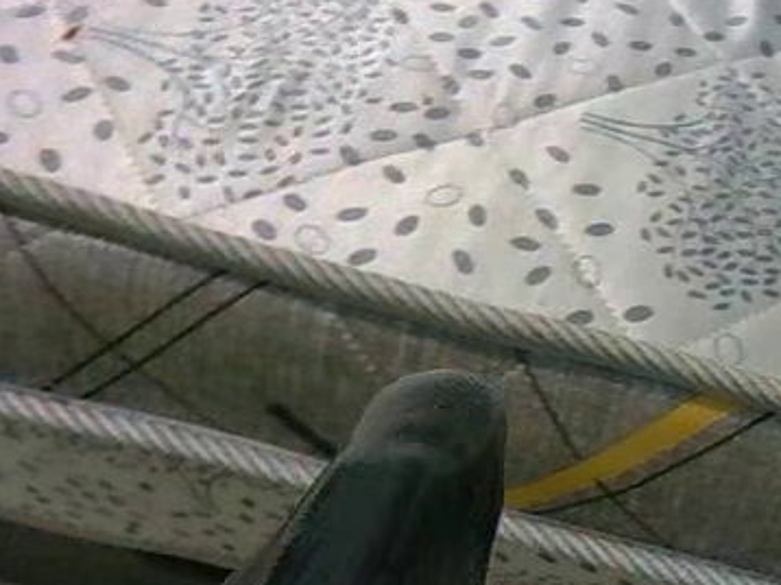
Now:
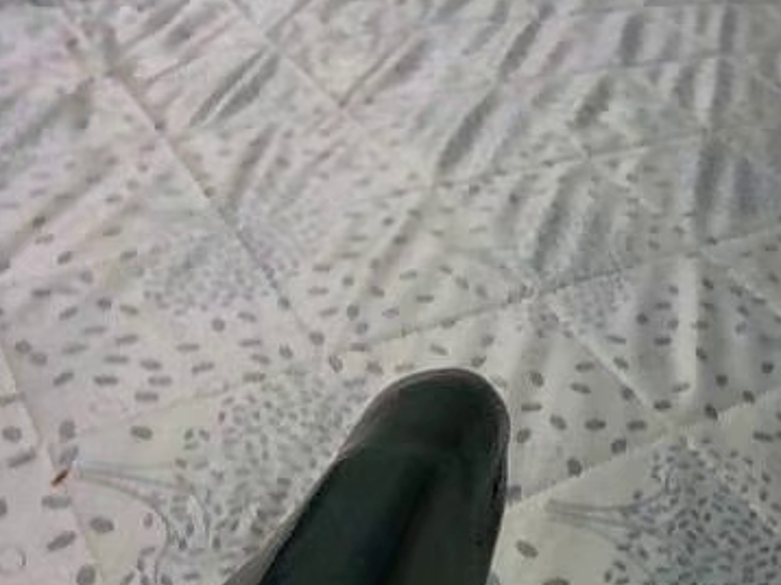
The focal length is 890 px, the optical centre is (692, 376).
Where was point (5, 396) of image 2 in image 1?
out of view
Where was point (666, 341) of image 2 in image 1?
out of view
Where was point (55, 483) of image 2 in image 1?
[66, 38]
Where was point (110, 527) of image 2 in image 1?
[126, 86]
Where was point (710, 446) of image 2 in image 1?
[761, 81]
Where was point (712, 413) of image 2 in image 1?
[767, 50]
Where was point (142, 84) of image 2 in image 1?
out of view
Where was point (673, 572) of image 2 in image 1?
[710, 192]
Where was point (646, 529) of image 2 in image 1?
[686, 149]
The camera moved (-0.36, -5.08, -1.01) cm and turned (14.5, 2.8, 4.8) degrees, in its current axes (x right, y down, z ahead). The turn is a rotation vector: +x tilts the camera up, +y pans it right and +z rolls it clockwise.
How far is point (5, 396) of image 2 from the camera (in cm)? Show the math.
In image 1: out of view, so can't triangulate
Depth ≈ 30.0 cm
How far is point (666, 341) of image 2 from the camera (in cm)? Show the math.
In image 1: out of view, so can't triangulate
Depth ≈ 38.3 cm
